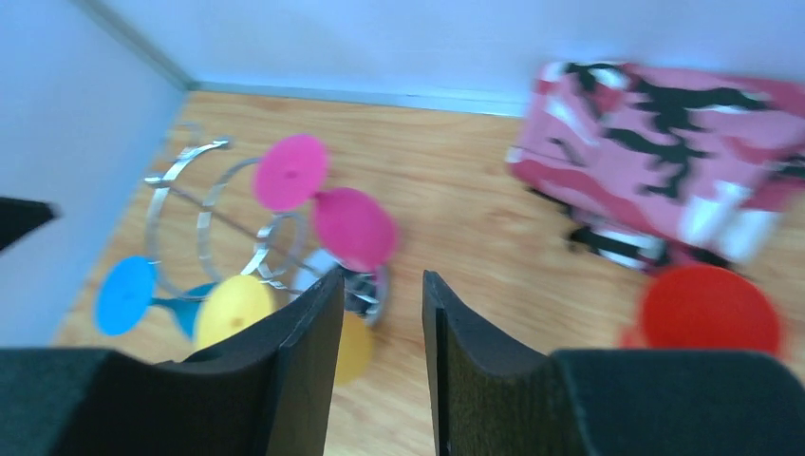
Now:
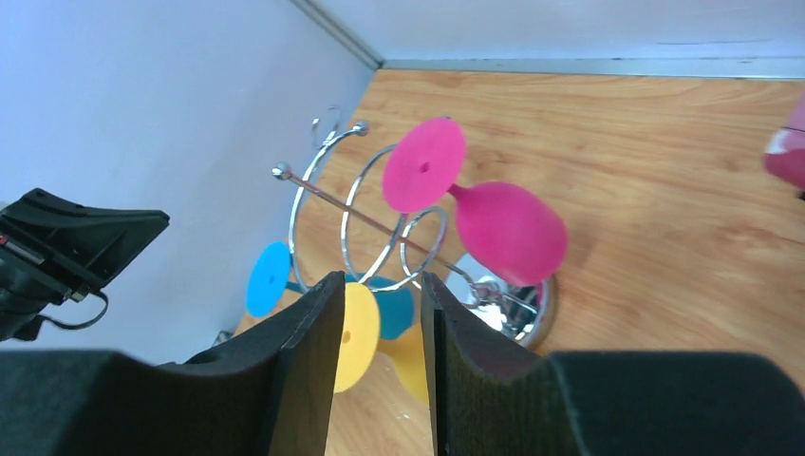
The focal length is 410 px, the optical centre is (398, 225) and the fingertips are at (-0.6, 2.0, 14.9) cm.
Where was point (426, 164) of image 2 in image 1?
[293, 171]
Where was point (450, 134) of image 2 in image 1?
[312, 147]
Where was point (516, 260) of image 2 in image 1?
[363, 249]
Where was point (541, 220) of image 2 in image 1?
[379, 217]
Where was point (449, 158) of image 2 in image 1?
[313, 166]
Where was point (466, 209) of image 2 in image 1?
[324, 210]
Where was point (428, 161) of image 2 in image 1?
[295, 169]
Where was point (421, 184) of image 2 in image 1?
[291, 188]
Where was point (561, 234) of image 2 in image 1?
[390, 228]
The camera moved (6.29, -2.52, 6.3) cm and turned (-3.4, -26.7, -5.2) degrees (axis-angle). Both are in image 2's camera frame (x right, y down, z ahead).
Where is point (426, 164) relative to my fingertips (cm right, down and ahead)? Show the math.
Same point in image 1: (293, 171)
Lens distortion: small
With the camera's turn undone = (293, 171) rotated by (3.4, 26.7, 5.2) degrees = (494, 145)
Parallax in x = 494 − 426 = 68 px
Pixels from centre = 494 − 398 = 96 px
Depth = (focal length × move right − pixels from centre × move ahead) ÷ parallax = (410 × 6.29 − 96 × 6.3) ÷ 68 = (2578.9 − 604.8) ÷ 68 = 1974.1 ÷ 68 = 29.0 cm
Right of the camera = (x − centre x) × depth ÷ focal length = (426 − 398) × 29.0 ÷ 410 = 2.0 cm
Down from the camera = (y − centre y) × depth ÷ focal length = (164 − 225) × 29.0 ÷ 410 = -4.3 cm
Offset = (right, down, depth) − fingertips = (2.0, -4.3, 29.0) − (-0.6, 2.0, 14.9) = (2.6, -6.3, 14.1) cm
Would the fingertips close on that exact spot? no
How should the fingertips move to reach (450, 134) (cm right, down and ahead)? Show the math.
Same point in image 1: (312, 147)
Lens distortion: small
With the camera's turn undone = (312, 147) rotated by (3.4, 26.7, 5.2) degrees = (516, 121)
Parallax in x = 516 − 450 = 66 px
Pixels from centre = 516 − 398 = 118 px
Depth = (focal length × move right − pixels from centre × move ahead) ÷ parallax = (410 × 6.29 − 118 × 6.3) ÷ 66 = (2578.9 − 743.4) ÷ 66 = 1835.5 ÷ 66 = 27.8 cm
Right of the camera = (x − centre x) × depth ÷ focal length = (450 − 398) × 27.8 ÷ 410 = 3.5 cm
Down from the camera = (y − centre y) × depth ÷ focal length = (134 − 225) × 27.8 ÷ 410 = -6.2 cm
Offset = (right, down, depth) − fingertips = (3.5, -6.2, 27.8) − (-0.6, 2.0, 14.9) = (4.1, -8.2, 12.9) cm
Would the fingertips close on that exact spot? no
